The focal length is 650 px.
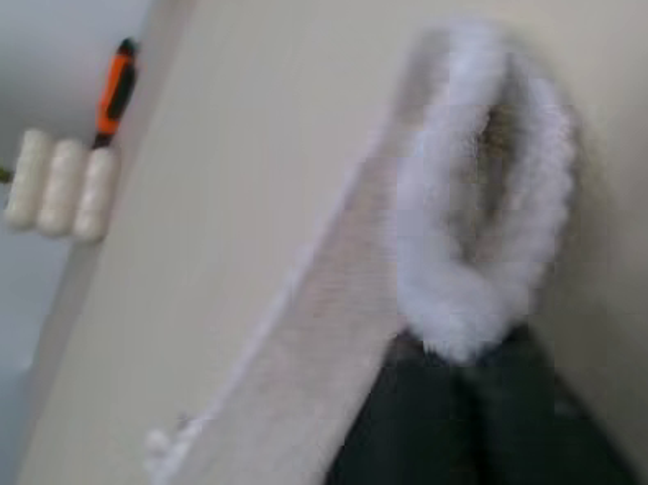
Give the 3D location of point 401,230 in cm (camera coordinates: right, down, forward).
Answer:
(1.1, -0.2, 9.0)

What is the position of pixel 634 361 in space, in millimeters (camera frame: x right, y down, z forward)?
(42, 16, 83)

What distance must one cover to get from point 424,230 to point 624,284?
0.096 feet

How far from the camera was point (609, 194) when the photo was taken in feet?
0.303

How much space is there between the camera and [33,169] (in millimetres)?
606

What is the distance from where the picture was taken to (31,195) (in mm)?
603

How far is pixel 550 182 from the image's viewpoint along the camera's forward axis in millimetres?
97

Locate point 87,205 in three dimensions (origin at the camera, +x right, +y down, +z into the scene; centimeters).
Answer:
(-20.8, -3.2, 60.3)

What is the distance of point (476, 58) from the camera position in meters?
0.105

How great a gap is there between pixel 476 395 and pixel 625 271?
0.111 ft

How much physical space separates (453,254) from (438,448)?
0.104 feet

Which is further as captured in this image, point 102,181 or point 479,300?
point 102,181

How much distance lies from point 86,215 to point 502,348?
0.570 metres

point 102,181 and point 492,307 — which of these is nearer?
point 492,307

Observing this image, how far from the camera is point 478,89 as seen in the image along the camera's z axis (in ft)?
0.335

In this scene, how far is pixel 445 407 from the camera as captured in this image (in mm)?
66

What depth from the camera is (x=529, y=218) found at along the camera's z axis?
0.095 meters

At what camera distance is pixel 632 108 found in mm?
94
